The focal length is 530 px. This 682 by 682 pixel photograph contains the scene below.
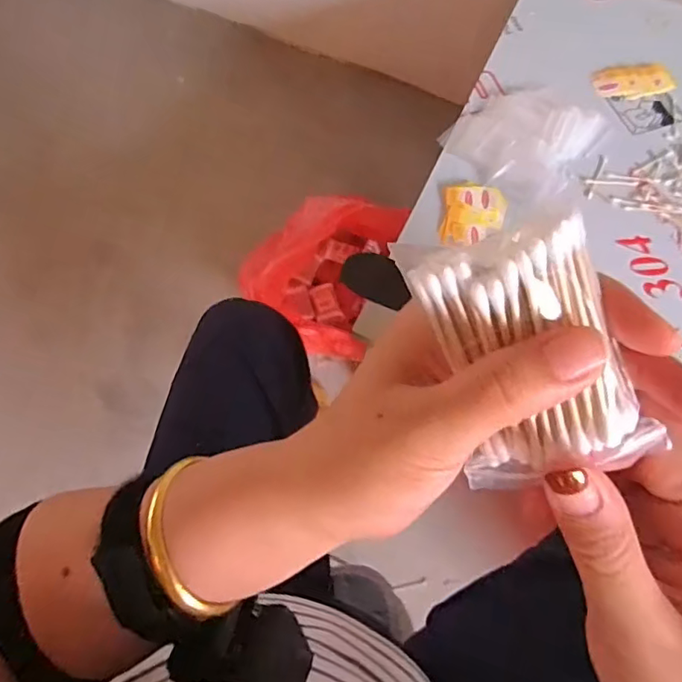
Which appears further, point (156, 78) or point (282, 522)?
point (156, 78)

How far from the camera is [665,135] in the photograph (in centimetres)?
72.6

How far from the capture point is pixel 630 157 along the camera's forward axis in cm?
71.4

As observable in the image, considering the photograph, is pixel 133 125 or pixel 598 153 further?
pixel 133 125

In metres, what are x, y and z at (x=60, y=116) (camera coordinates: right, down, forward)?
(-0.747, -0.597, 1.334)

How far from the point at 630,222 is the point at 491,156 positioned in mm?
199

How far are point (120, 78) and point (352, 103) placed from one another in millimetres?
648

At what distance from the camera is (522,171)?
70.4cm

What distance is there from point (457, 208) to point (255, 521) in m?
0.562

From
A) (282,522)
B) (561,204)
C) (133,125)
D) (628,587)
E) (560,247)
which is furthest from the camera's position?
(133,125)

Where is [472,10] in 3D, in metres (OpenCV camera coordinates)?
(0.344, -0.859, 1.267)

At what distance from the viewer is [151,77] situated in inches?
53.89

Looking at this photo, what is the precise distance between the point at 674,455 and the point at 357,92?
142.6cm

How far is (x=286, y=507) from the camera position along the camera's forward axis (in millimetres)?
200

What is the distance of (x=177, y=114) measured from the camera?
1386 mm

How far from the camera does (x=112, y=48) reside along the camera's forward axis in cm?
139.4

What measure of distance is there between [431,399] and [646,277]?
0.627m

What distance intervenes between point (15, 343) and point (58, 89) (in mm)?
705

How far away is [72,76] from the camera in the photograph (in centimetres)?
135.8

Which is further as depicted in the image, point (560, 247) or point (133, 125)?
point (133, 125)

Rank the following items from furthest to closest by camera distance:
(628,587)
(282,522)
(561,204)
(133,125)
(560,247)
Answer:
1. (133,125)
2. (561,204)
3. (282,522)
4. (628,587)
5. (560,247)

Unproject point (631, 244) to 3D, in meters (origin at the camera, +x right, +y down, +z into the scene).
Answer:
(0.377, -0.127, 0.683)

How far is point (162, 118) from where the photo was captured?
1.380 metres
